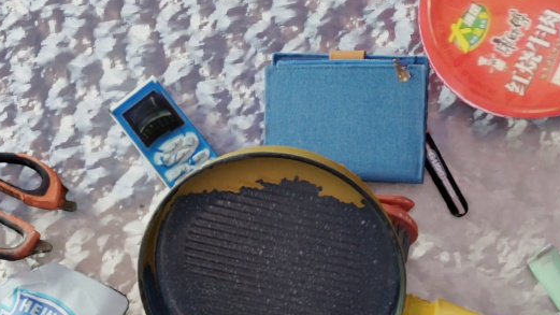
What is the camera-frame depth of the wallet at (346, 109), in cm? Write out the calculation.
Edge pixels: (264, 118), (426, 118)
Physical size across the view ≈ 13.1 cm
Apparent size = 426 − 264 = 162 px
Focal length ≈ 990 px
Depth = focal length × physical size / apparent size = 990 × 13.1 / 162 = 80.1 cm
